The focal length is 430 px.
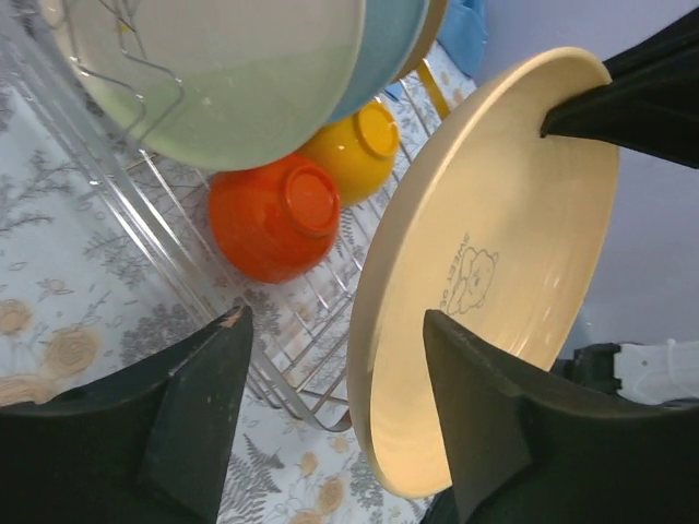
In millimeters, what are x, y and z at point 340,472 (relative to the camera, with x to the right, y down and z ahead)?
(-1, 190, 393)

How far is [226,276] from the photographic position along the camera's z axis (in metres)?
0.35

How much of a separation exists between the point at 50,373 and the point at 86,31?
21.8 cm

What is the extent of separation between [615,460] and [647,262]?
0.85 meters

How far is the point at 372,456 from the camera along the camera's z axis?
0.14 meters

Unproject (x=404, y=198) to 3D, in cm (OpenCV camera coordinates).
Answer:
(1.8, -2.0, 12.4)

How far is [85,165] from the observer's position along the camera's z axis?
29.6 centimetres

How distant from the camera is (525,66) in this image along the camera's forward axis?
13.3 centimetres

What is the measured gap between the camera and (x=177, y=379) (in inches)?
3.32

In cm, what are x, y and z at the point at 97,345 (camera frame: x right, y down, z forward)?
(-16.2, 5.3, 28.2)

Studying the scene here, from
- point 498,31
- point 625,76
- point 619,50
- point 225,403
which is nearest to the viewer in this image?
point 225,403

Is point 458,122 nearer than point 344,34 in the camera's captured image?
Yes

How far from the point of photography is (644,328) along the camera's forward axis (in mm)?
802

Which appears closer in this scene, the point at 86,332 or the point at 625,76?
the point at 625,76

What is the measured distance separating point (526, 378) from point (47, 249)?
0.29 metres

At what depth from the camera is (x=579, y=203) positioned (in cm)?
23.1

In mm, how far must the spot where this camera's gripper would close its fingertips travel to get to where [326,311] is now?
268

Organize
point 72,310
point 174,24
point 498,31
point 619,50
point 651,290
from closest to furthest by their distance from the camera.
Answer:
point 174,24, point 72,310, point 619,50, point 498,31, point 651,290

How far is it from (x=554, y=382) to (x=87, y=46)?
329 mm

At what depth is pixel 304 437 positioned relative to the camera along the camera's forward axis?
0.38m

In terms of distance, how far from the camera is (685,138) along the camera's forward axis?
190mm

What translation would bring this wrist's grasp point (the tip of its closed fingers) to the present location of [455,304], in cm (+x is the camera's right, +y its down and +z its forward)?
(5.5, 0.0, 5.1)

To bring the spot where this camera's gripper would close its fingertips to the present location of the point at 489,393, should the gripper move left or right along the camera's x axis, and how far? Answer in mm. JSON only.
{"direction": "right", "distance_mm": 31}

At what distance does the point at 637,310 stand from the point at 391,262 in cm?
86.9

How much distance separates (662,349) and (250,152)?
512 millimetres

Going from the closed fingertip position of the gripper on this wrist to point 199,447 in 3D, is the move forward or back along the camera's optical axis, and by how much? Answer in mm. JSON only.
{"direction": "back", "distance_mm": 53}
